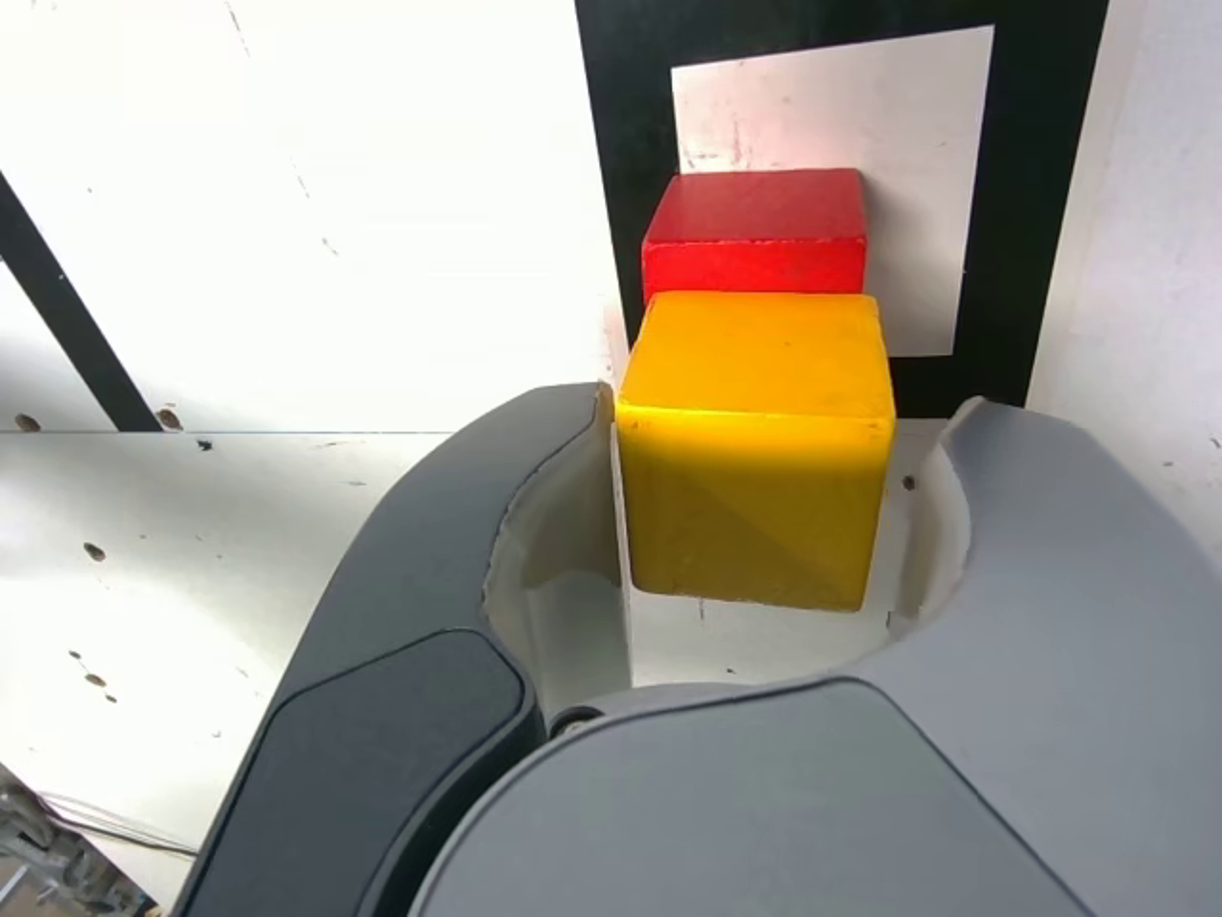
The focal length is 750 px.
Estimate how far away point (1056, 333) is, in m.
0.17
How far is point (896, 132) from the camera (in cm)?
15.1
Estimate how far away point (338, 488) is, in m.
0.25
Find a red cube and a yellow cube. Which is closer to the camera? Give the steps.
Red cube: at (728, 230), depth ≈ 13.7 cm
Yellow cube: at (757, 409), depth ≈ 10.5 cm
Comparison: 10.5 < 13.7
Closer to the camera: yellow cube
